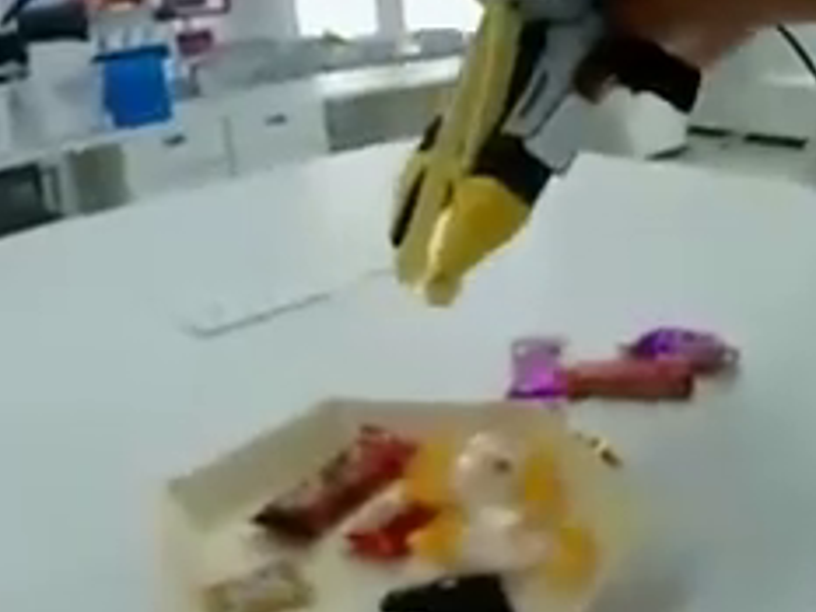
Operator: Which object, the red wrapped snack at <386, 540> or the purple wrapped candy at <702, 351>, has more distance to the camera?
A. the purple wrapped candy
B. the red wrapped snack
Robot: A
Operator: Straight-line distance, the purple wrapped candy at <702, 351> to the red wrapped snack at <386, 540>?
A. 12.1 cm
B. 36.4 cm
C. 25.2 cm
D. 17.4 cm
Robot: C
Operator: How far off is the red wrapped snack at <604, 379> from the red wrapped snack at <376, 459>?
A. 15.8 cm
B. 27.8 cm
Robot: A
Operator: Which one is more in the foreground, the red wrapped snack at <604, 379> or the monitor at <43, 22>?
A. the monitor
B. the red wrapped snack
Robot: B
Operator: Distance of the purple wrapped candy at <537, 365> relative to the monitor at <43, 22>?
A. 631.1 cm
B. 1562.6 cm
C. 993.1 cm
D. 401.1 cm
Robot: A
